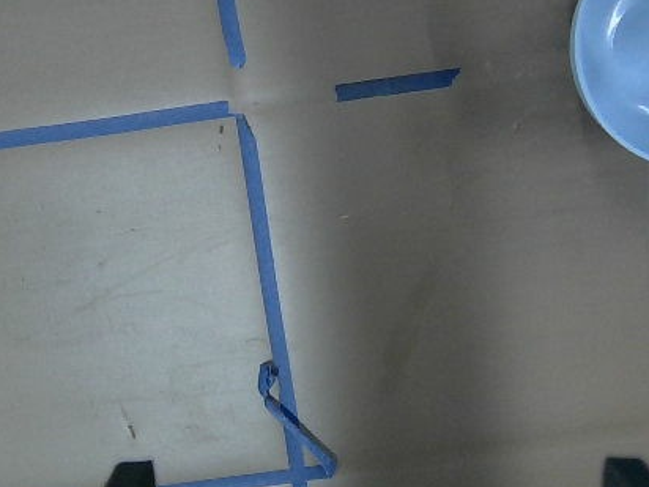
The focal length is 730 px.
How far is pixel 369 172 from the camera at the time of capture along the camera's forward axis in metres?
0.436

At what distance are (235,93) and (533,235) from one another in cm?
19.9

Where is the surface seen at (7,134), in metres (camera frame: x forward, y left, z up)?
(0.432, 0.189, 0.065)

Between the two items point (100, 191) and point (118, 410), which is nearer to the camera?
point (100, 191)

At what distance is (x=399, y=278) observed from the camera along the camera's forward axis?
0.451m

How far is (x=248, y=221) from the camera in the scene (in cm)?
44.3

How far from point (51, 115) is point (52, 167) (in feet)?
0.102

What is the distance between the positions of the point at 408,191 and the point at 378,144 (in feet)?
0.112

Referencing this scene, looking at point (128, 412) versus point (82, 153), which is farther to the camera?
point (128, 412)

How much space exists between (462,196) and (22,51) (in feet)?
0.896

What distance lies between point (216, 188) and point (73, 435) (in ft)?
0.612

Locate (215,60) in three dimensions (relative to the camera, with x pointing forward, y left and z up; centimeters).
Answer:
(42.1, 6.4, 10.7)

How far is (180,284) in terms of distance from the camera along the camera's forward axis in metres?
0.451

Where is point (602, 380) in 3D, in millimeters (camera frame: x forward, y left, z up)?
(465, -176, -86)

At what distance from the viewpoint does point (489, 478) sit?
1.577 feet

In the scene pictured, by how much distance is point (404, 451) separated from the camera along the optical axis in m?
0.477

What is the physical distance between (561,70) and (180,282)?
262 mm

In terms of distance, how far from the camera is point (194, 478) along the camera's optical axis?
482 mm

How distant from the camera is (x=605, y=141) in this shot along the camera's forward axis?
0.432 metres

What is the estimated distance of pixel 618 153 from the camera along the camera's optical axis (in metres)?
0.434

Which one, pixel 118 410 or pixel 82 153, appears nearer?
pixel 82 153
